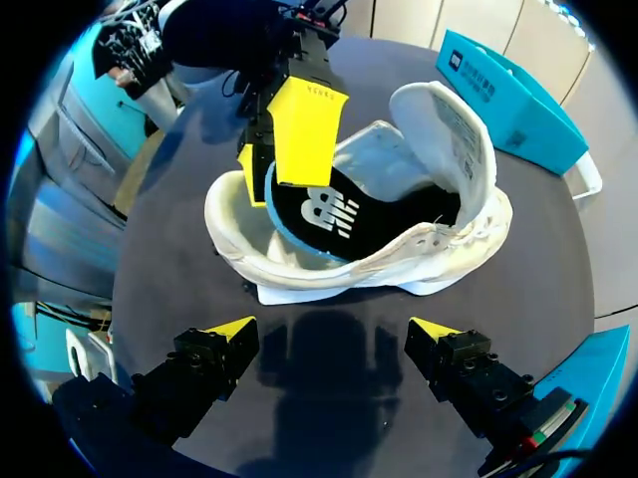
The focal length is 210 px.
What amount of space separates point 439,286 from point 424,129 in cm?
14.6

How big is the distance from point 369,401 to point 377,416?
2.2 cm

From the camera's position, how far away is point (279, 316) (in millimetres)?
188

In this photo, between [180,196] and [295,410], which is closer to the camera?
[295,410]

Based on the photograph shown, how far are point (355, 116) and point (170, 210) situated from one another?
1.002ft

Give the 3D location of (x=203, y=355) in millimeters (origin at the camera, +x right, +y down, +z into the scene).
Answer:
(-46, 39, 57)

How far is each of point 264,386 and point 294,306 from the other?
0.091 meters

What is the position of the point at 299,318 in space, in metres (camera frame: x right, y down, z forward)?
(-0.032, 0.069, 0.188)

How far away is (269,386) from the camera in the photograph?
0.165 m

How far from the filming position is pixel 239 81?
0.105 meters

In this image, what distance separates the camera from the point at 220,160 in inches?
9.90

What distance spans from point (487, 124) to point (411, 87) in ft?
1.169

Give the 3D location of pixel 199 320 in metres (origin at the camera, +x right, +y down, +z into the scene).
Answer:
(-0.144, 0.082, 0.183)

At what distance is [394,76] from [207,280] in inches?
20.11

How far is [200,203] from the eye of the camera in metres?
0.229

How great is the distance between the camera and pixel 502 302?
0.616 feet

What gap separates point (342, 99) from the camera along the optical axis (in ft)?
0.229

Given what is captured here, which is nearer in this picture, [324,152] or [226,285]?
[324,152]

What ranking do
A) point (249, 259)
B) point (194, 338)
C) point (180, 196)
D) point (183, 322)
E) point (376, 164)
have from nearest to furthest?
point (194, 338)
point (249, 259)
point (376, 164)
point (183, 322)
point (180, 196)

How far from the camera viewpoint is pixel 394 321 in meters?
0.187

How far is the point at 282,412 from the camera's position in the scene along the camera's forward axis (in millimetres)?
155

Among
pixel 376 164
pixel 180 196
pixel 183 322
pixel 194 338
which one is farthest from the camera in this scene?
pixel 180 196

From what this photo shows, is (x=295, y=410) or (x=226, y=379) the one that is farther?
(x=295, y=410)
